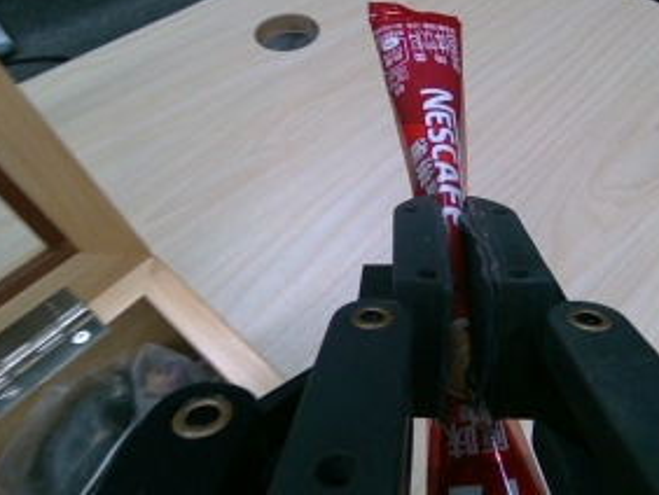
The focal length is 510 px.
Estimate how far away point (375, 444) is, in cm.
5.1
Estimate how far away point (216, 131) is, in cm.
33.2
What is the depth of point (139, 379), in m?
0.178
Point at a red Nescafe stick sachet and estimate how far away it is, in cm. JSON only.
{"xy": [477, 447], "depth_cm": 8.6}
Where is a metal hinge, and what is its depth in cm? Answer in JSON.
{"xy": [3, 372], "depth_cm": 16.1}
